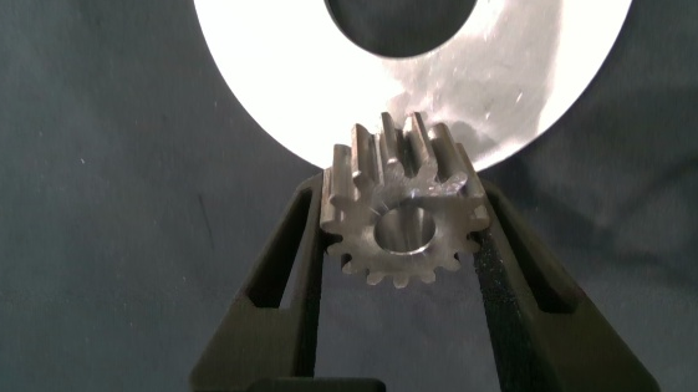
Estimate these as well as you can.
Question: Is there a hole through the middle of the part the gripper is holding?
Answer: Yes, it has a round hole through its centre.

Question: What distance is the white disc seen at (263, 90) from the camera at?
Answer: 0.147 m or so.

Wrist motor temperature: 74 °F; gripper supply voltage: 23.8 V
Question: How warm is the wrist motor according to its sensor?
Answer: 74 °F

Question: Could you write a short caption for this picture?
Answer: A two-fingered gripper holds a small metal gear in front of a shiny flat ring.

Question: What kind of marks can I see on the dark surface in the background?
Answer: It has faint scratches and a few small pale specks.

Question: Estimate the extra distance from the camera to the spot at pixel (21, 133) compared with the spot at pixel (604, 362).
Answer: Around 0.108 m, I think.

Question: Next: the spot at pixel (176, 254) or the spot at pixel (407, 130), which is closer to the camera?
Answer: It looks like the spot at pixel (407, 130) is nearer.

